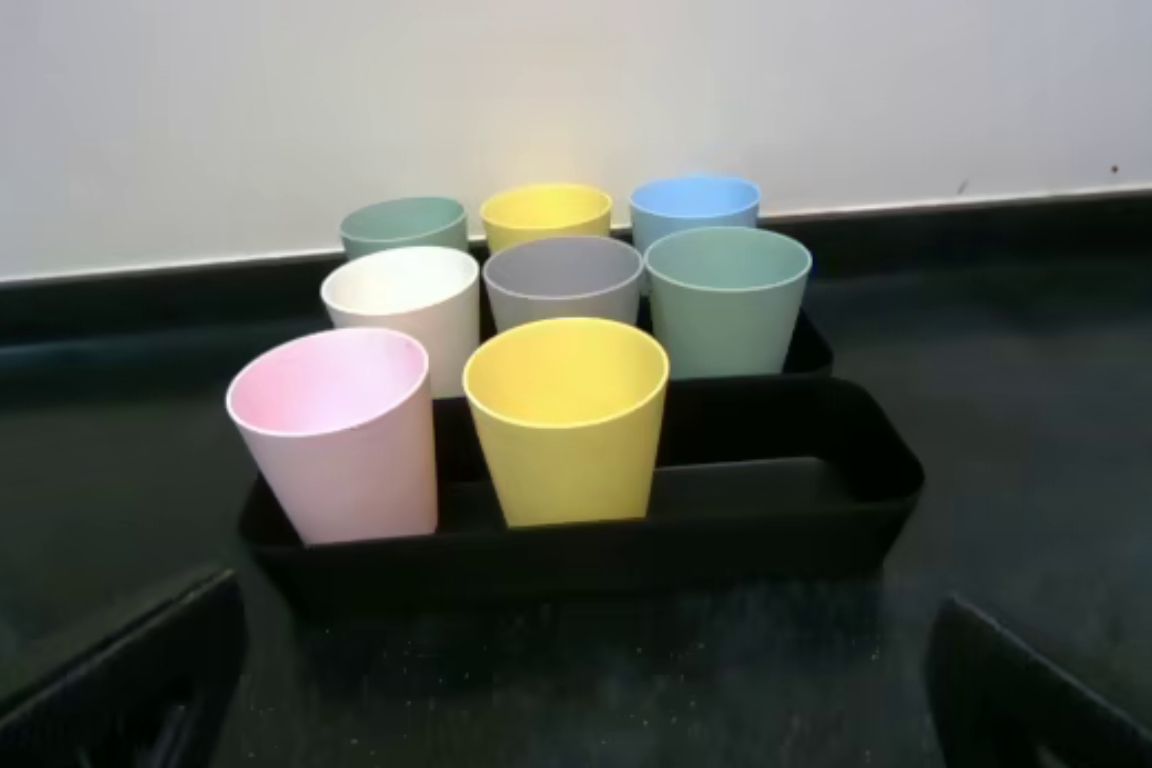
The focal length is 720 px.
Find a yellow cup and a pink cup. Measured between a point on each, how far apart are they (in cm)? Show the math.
Yellow cup: at (567, 376), depth: about 28.3 cm
Pink cup: at (329, 396), depth: about 28.2 cm
Offset in the image plane: about 9.3 cm
Depth offset = 28.3 - 28.2 = 0.1 cm
Total distance = sqrt(offset in the image plane^2 + depth offset^2) = sqrt(9.3^2 + 0.1^2) = 9.3 cm
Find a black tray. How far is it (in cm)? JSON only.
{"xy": [789, 480], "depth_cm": 32.7}
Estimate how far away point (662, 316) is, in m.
0.334
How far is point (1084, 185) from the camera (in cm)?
48.3
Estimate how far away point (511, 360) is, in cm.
27.1
